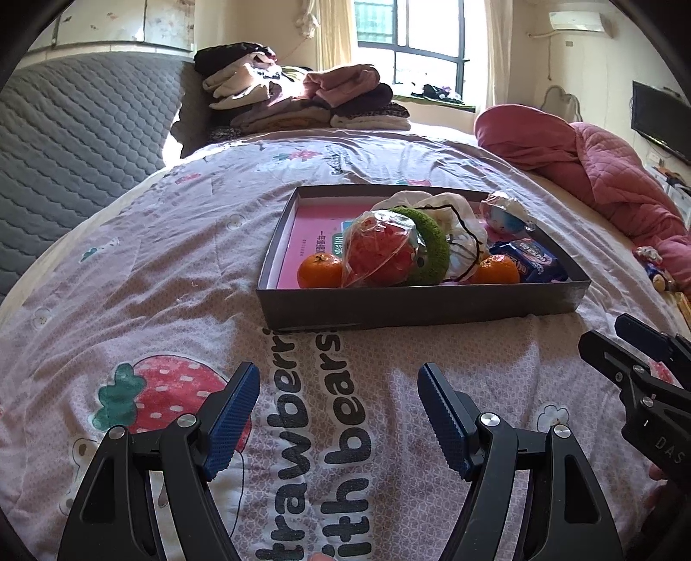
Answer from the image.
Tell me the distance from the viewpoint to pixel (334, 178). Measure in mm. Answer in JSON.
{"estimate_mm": 437}

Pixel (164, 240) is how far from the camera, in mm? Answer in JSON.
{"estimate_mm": 290}

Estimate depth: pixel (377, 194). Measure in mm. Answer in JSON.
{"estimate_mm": 347}

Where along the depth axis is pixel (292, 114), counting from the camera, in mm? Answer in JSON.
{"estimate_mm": 1034}

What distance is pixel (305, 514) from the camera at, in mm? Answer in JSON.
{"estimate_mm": 94}

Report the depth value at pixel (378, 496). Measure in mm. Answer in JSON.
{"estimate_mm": 101}

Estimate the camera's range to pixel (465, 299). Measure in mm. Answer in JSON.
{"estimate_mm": 172}

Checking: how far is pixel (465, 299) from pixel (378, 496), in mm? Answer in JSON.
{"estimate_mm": 137}

